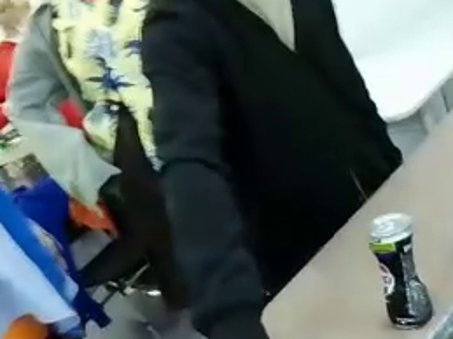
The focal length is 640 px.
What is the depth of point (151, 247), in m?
1.538
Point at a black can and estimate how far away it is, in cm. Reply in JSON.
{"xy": [399, 269], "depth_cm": 71.2}
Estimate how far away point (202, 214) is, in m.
0.749
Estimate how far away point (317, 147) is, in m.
1.040
